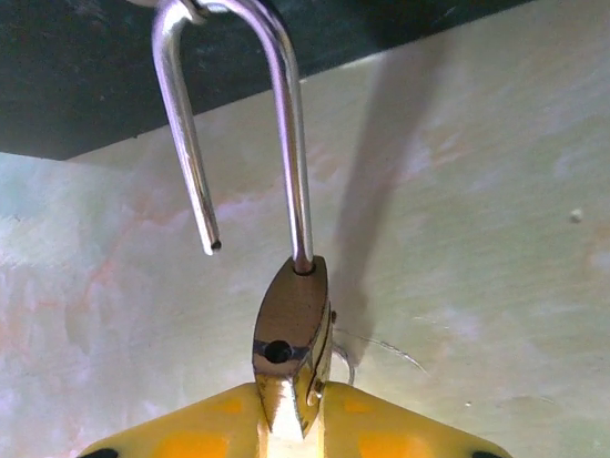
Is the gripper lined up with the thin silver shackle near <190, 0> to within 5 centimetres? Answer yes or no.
No.
